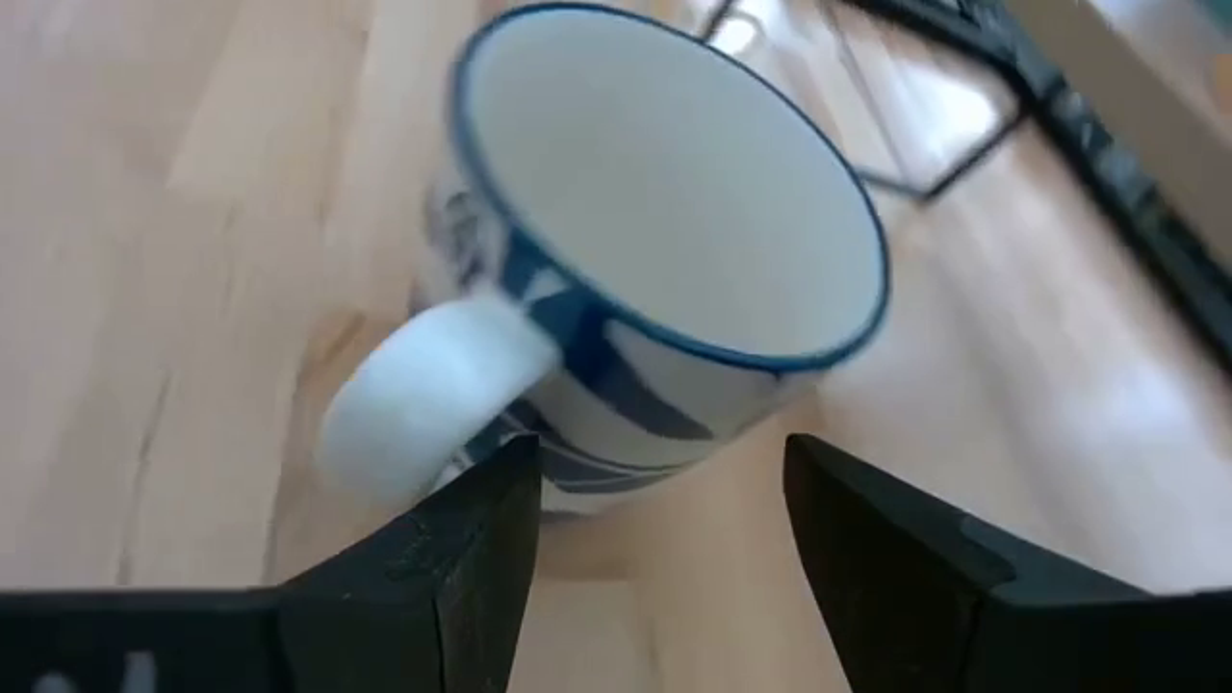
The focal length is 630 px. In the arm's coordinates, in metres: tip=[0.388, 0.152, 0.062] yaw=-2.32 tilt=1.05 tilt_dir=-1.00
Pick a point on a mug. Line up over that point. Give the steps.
Mug: at (636, 362)
Spot straight below the gripper: (672, 459)
Error right in the image ≈ -0.014 m
Error up in the image ≈ 0.005 m
Image right, in the arm's axes = (cos(yaw), sin(yaw)) = (cos(-2.32), sin(-2.32)) = (-0.681, -0.732)
Image up, in the arm's axes = (-sin(yaw), cos(yaw)) = (0.732, -0.681)
Move = error right × image right + error up × image up = -0.014 × (-0.681, -0.732) + 0.005 × (0.732, -0.681) = (0.013, 0.007) m
Goal = tip + move = (0.388, 0.152) + (0.013, 0.007) = (0.401, 0.159) m
Distance to move = √(0.013² + 0.007²) = 0.015 m
Lined up before the move (within 0.02 m)? 0.015 < 0.02, so yes
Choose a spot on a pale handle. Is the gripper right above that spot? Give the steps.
Pale handle: at (443, 376)
Spot straight below the gripper: (672, 459)
Error right in the image ≈ -0.041 m
Error up in the image ≈ 0.000 m
Image right, in the arm's axes = (cos(yaw), sin(yaw)) = (cos(-2.32), sin(-2.32)) = (-0.681, -0.732)
Image up, in the arm's axes = (-sin(yaw), cos(yaw)) = (0.732, -0.681)
Move = error right × image right + error up × image up = -0.041 × (-0.681, -0.732) + 0.000 × (0.732, -0.681) = (0.028, 0.030) m
Goal = tip + move = (0.388, 0.152) + (0.028, 0.030) = (0.416, 0.182) m
Distance to move = √(0.028² + 0.030²) = 0.041 m
Lined up (within 0.02 m)? 0.041 ≥ 0.02, so no
